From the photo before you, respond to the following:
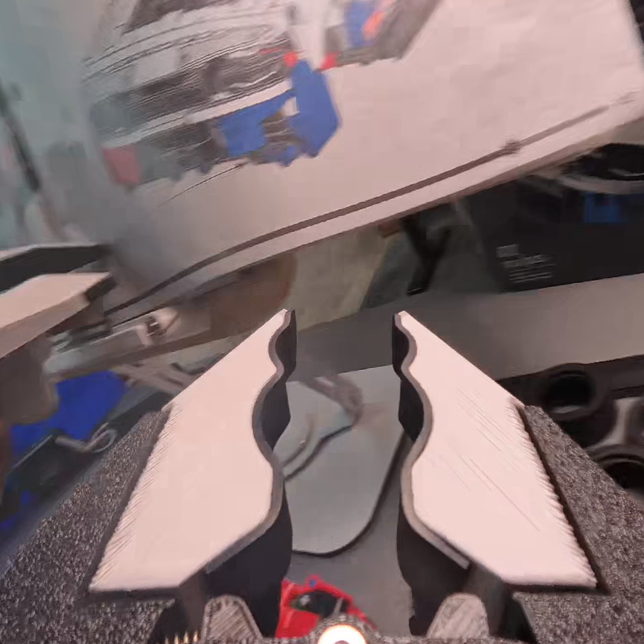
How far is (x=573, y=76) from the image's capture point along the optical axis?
142mm

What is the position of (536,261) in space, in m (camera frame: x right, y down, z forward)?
(0.163, -0.043, 0.337)

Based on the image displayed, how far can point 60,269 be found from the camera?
0.707ft

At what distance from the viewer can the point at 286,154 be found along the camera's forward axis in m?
0.16

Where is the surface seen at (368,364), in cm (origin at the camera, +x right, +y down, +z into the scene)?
(4.4, 4.1, 40.6)

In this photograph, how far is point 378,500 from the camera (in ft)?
0.89

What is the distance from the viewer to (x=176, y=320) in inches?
8.15

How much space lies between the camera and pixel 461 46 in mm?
148

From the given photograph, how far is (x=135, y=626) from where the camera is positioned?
56 mm

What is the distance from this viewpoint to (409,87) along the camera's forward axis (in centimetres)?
15.3

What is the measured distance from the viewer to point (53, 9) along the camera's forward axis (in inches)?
7.30
